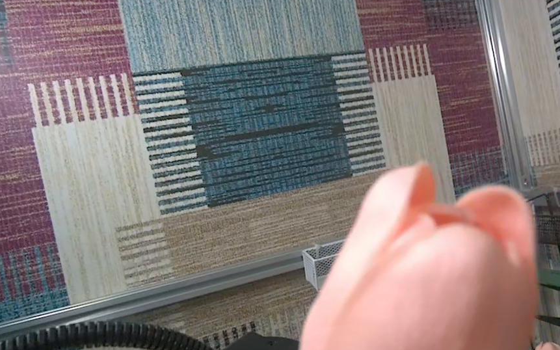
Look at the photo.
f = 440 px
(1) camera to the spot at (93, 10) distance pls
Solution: 76.4 centimeters
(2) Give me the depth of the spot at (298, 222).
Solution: 79.4 centimeters
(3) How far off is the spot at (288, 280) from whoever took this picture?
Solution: 78.6 centimeters
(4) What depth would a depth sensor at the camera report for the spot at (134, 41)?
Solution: 77.1 centimeters
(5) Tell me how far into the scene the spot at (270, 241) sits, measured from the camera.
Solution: 78.5 centimeters
